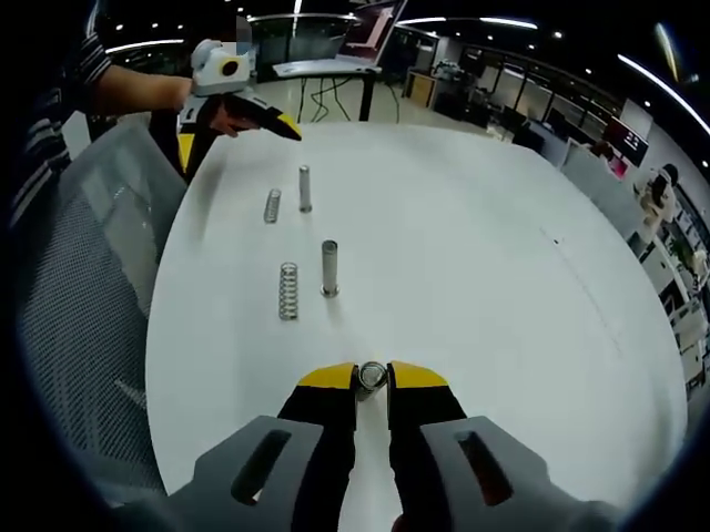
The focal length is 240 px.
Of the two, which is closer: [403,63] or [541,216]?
[541,216]

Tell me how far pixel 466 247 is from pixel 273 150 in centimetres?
37.5

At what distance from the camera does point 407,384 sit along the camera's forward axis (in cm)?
8.2

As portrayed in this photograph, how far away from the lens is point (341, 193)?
0.309 metres

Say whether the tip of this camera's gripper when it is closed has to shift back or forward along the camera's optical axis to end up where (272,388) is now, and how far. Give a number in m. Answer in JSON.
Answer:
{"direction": "forward", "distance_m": 0.020}

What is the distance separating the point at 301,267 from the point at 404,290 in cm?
10.1

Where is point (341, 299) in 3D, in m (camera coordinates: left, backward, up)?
(0.020, -0.203, -0.033)

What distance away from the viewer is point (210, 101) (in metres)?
0.199

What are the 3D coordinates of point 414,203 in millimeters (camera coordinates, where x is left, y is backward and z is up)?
(-70, -315, 82)

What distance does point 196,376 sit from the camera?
5.36 inches

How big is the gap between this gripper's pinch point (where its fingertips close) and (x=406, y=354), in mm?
61

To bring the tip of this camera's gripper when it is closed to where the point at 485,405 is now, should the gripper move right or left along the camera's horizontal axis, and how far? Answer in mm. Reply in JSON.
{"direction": "right", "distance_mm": 97}

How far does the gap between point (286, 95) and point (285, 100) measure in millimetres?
303

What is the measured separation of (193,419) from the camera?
112 mm

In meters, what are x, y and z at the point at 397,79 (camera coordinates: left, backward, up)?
(-0.790, -4.198, 4.257)

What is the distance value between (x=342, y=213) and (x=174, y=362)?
24.4 centimetres

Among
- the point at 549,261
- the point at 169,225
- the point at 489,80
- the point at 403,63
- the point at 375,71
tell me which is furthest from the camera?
the point at 403,63

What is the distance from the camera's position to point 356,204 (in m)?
0.296

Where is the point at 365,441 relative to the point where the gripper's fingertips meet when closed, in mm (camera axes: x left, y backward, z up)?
(3, -3, -63)

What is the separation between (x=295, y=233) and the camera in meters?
0.250

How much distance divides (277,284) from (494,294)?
223mm

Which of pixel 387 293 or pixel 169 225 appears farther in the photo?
pixel 169 225

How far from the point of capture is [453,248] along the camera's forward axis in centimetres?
26.5

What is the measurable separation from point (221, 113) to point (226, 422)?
37.3 centimetres

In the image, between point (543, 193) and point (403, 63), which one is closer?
point (543, 193)

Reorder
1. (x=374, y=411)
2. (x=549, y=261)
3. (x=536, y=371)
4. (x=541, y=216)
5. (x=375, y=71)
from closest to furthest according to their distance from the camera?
(x=374, y=411) → (x=536, y=371) → (x=549, y=261) → (x=541, y=216) → (x=375, y=71)

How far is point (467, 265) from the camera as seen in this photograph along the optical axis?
0.819 feet
